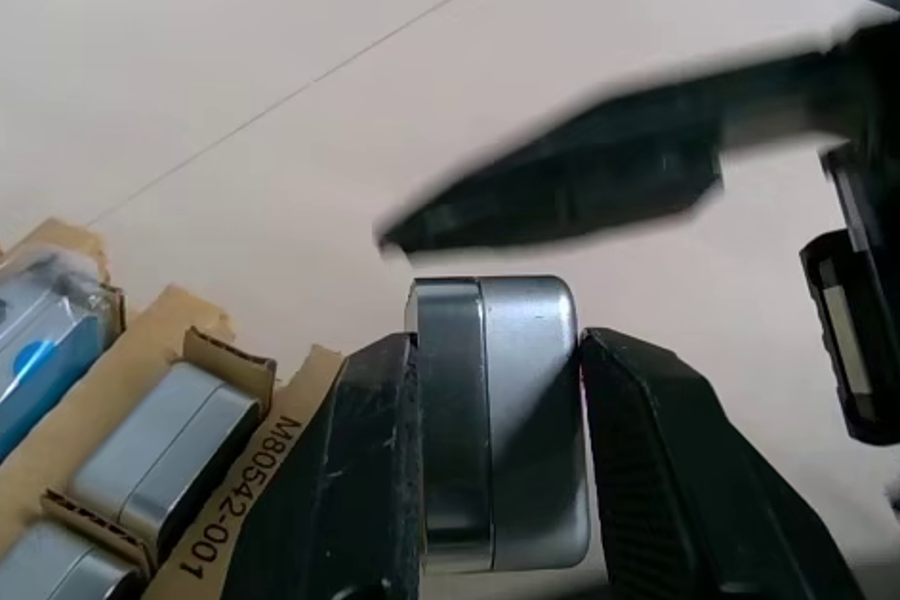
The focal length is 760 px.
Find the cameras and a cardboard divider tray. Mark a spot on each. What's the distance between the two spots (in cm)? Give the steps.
Cameras: at (490, 429), depth ≈ 9.9 cm
Cardboard divider tray: at (233, 479), depth ≈ 17.4 cm
Gap in the image plane ≈ 5.9 cm
Depth gap = 17.4 - 9.9 = 7.5 cm
Straight-line distance = sqrt(gap in the image plane^2 + depth gap^2) = sqrt(5.9^2 + 7.5^2) = 9.5 cm
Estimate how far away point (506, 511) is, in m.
0.099
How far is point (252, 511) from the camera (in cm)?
6.7
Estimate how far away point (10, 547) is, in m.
0.148
